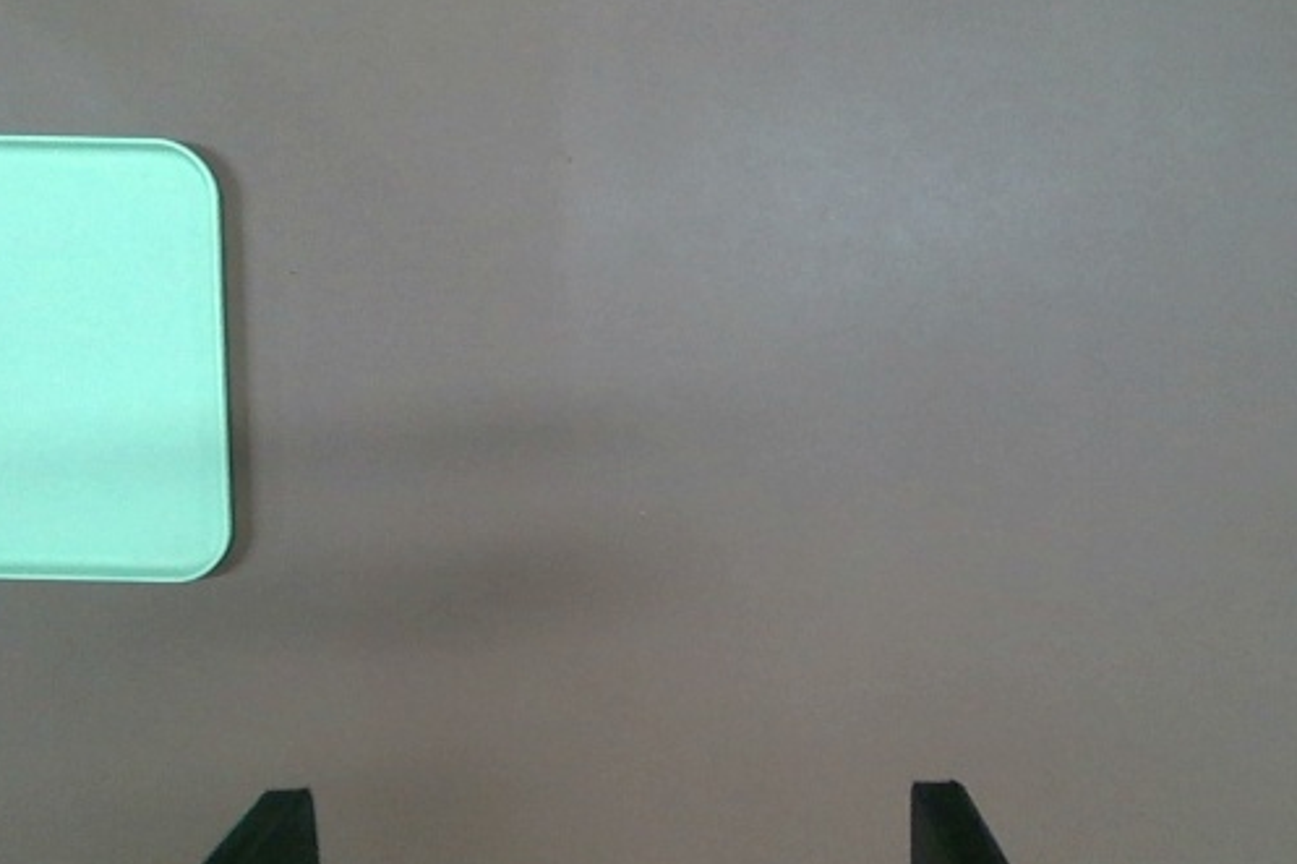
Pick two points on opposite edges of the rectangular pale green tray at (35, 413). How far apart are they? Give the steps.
True size ≈ 26.6 cm
Opposite edges: (35, 139), (35, 575)
Size in the image = 575 − 139 = 436 px
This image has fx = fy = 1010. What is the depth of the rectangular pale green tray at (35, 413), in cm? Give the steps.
Depth = focal length × true size / size in the image = 1010 × 26.6 / 436 = 61.6 cm
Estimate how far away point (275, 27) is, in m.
0.58
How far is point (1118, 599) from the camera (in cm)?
62.8
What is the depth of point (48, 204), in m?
0.59
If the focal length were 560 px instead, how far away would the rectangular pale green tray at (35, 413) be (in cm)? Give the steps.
Depth = focal length × true size / size in the image = 560 × 26.6 / 436 = 34.2 cm
